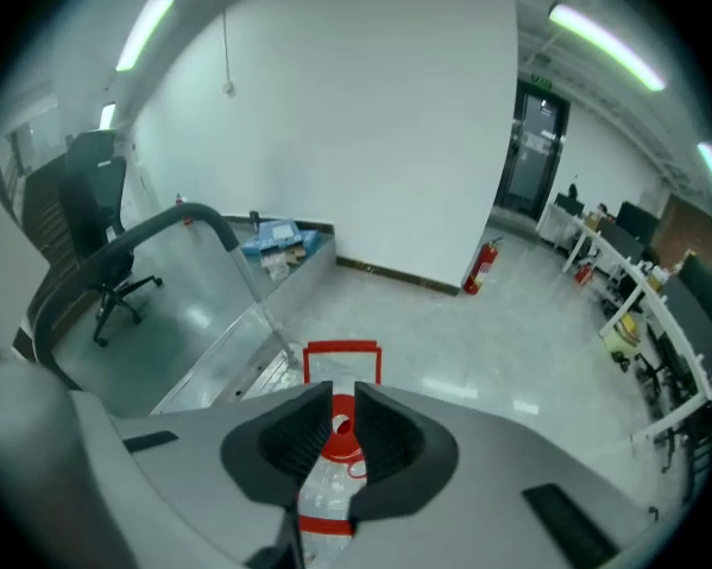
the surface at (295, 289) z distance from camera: 107 cm.
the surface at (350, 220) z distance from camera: 127 cm.
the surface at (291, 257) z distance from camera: 105 cm.
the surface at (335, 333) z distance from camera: 103 cm.
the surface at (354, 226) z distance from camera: 128 cm.
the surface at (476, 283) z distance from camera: 128 cm.
